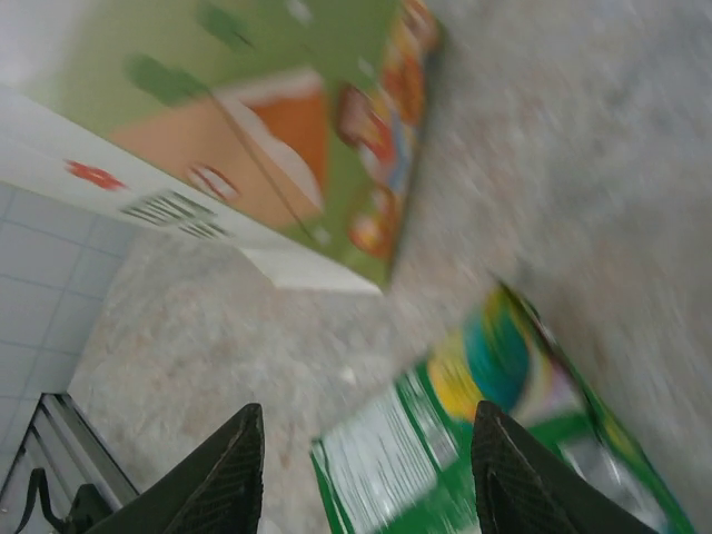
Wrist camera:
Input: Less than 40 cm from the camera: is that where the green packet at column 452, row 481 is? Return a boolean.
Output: true
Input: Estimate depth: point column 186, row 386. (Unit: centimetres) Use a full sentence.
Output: The camera is separated from point column 186, row 386 by 38.0 cm.
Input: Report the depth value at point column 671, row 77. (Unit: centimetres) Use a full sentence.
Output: The estimated depth of point column 671, row 77 from the camera is 20.8 cm.
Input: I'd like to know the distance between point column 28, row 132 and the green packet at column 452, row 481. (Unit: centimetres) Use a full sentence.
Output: distance from point column 28, row 132 to the green packet at column 452, row 481 is roughly 22.2 cm
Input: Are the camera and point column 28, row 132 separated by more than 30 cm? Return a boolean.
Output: false
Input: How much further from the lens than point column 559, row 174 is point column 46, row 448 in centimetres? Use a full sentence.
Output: The distance from the camera to point column 46, row 448 exceeds that to point column 559, row 174 by 29.3 cm.
